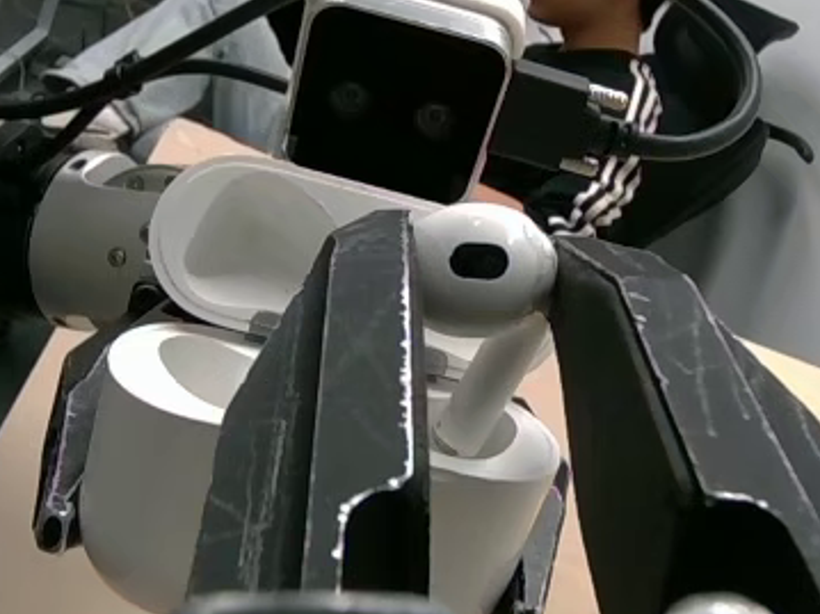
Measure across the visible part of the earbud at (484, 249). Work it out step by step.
Real span ≈ 1.4 cm
Opposite edges: (479, 204), (495, 329)
Apparent span = sqrt((495 - 479)^2 + (329 - 204)^2) = 126 px
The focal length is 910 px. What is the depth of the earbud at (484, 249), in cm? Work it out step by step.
Distance from the camera = focal length * real span / apparent span = 910 * 1.4 / 126 = 10.1 cm
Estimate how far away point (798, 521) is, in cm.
6.0
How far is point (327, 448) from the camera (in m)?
0.061
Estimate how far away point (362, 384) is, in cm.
6.6
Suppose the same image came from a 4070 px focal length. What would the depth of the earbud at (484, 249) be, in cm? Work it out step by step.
Distance from the camera = focal length * real span / apparent span = 4070 * 1.4 / 126 = 45.2 cm
